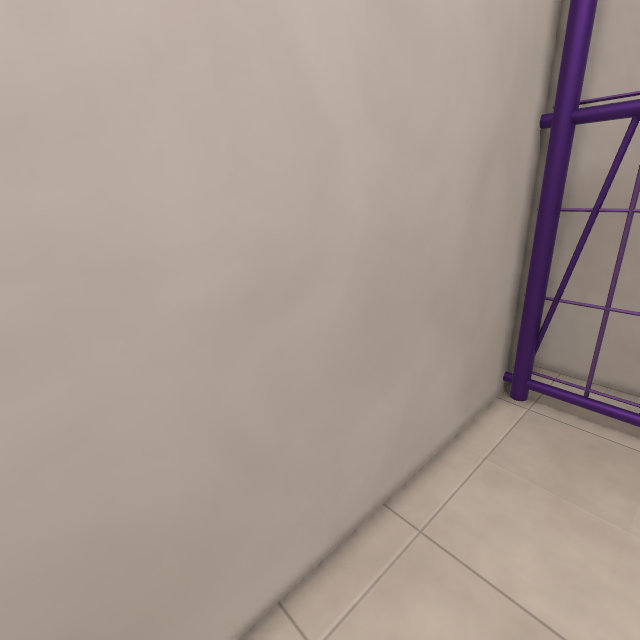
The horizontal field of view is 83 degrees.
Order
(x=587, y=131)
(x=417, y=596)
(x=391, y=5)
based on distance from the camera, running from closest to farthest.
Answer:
(x=391, y=5) < (x=417, y=596) < (x=587, y=131)

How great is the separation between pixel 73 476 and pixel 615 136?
145.0 centimetres

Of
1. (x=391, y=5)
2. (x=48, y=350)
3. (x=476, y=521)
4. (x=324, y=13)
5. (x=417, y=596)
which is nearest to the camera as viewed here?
(x=48, y=350)

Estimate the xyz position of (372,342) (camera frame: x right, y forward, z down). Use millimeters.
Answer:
(97, 663, 42)

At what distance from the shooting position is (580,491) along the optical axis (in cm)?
83.9

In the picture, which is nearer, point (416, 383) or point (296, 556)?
point (296, 556)

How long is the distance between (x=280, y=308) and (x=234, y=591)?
0.460 metres

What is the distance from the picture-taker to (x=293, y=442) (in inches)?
22.92

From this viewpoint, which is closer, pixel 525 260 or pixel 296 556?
pixel 296 556

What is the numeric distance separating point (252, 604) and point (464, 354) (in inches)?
28.29

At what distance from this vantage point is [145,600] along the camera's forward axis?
46.3 centimetres

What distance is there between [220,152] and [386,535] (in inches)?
30.86

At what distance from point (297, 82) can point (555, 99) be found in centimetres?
80.4

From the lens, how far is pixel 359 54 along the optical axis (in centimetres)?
49.0

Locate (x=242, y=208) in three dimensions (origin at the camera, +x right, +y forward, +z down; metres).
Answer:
(-0.092, 0.427, -0.133)

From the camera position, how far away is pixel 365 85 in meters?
0.509

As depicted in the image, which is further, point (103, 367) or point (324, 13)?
point (324, 13)

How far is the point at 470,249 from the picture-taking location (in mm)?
836

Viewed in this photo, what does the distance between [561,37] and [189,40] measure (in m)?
1.013

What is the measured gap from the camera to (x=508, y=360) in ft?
3.934

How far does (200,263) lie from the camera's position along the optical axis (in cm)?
40.8

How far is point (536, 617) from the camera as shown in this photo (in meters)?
0.610

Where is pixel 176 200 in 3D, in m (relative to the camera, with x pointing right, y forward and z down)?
(-0.150, 0.375, -0.125)
